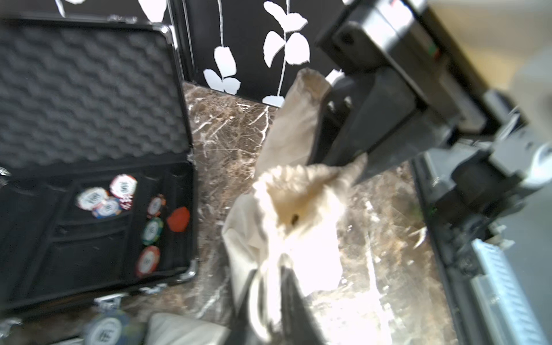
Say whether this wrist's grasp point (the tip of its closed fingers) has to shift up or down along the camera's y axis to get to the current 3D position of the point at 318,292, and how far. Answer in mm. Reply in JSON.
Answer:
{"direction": "down", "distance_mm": 128}

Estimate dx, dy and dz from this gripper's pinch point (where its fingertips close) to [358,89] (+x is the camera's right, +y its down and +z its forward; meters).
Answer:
(0.045, -0.088, 0.003)

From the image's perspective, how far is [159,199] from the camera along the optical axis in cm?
33.4

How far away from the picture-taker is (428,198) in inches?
16.61

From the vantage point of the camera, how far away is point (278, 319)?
0.07 meters

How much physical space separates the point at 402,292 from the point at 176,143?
0.46 metres

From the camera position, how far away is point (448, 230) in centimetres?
37.8

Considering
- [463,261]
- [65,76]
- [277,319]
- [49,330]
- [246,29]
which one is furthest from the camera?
[246,29]

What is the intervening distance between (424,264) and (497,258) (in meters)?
0.15

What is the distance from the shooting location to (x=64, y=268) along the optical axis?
0.26 metres

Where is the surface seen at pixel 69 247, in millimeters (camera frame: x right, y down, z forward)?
(-293, 110, 280)

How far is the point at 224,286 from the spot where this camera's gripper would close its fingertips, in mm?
230

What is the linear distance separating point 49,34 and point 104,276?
0.29 m

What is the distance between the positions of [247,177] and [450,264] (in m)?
0.40

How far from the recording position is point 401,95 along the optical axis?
8.7cm

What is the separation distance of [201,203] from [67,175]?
0.745 ft

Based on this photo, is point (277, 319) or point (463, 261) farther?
point (463, 261)

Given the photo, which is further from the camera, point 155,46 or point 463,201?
point 463,201

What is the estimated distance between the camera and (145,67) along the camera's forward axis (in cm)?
27.7

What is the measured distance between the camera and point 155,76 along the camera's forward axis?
0.29m

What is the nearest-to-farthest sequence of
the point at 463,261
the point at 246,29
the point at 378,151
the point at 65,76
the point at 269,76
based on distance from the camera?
the point at 378,151, the point at 65,76, the point at 463,261, the point at 246,29, the point at 269,76

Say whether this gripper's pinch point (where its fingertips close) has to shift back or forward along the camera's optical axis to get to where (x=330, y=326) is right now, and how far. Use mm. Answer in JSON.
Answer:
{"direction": "forward", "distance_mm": 173}

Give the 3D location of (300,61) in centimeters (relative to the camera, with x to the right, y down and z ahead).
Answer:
(8.7, -29.9, 58.1)

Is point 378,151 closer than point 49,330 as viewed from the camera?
Yes

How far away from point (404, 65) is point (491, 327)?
1.411 ft

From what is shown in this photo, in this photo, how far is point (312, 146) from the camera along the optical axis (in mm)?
128

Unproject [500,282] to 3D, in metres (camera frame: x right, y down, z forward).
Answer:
(0.385, 0.182, 0.324)
